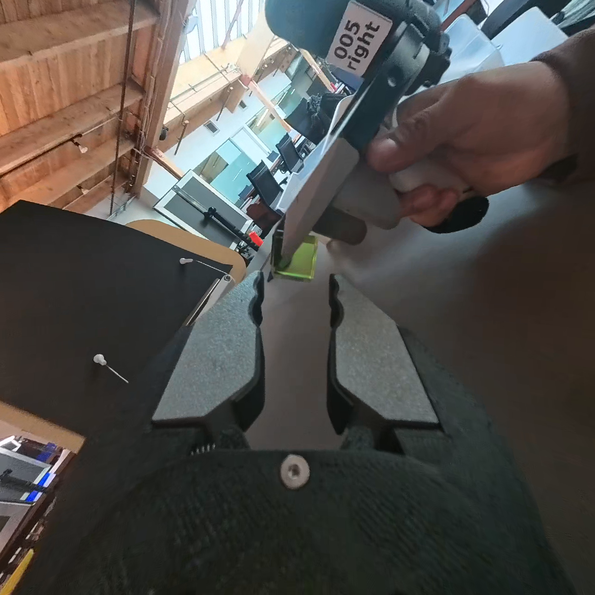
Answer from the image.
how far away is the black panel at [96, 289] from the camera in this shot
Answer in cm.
About 37.2 cm
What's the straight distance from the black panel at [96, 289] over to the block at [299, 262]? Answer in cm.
About 37.6 cm
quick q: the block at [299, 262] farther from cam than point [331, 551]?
Yes
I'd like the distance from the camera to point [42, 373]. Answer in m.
About 0.299 m
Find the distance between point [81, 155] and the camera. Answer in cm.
About 458.9 cm
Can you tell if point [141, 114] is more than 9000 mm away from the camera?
No
